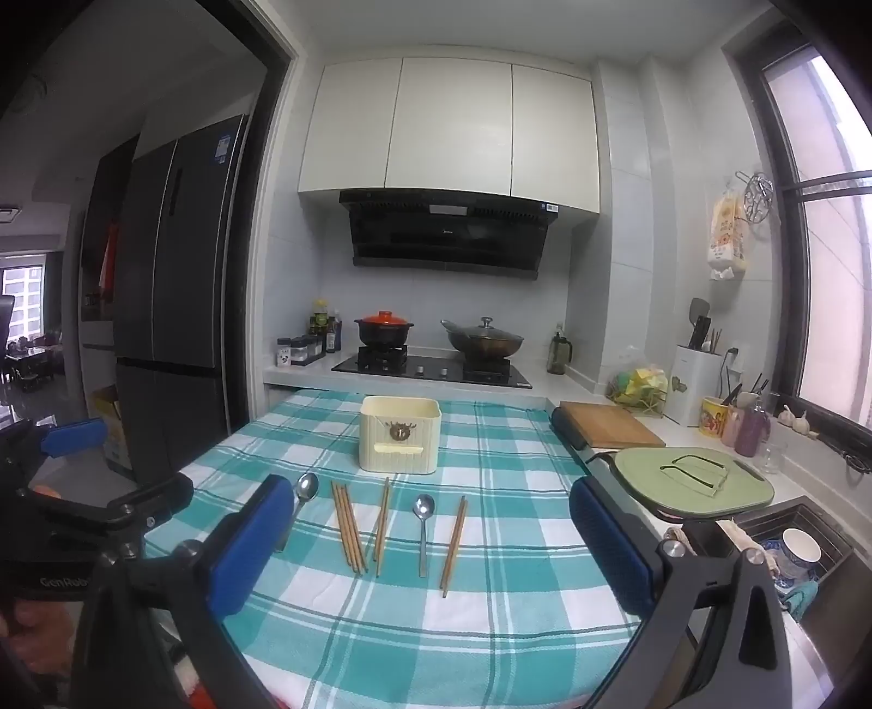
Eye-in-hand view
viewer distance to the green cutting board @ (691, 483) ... 18.2 inches
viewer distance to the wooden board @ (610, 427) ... 29.4 inches
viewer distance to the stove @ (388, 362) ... 53.4 inches
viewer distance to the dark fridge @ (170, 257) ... 39.4 inches
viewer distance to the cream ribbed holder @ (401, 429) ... 24.6 inches
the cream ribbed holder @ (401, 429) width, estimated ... 6.0 inches
